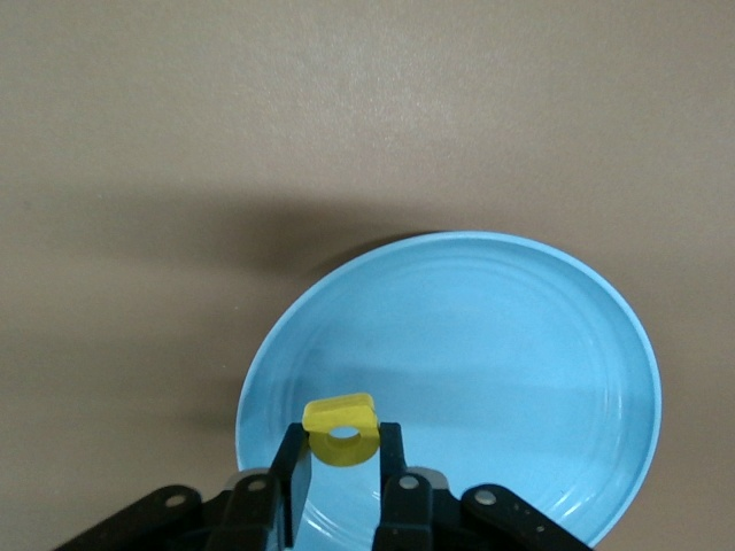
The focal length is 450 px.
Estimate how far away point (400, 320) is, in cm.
20.9
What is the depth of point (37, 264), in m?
0.20
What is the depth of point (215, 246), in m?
0.20
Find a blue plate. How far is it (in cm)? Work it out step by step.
Location: (486, 341)
Edge pixels: (273, 329), (660, 414)
Size in pixels = sqrt((660 - 273)**2 + (414 - 329)**2) = 396 px
True size ~ 18.2 cm
Distance from the camera = focal length * true size / size in pixels = 450 * 18.2 / 396 = 20.7 cm
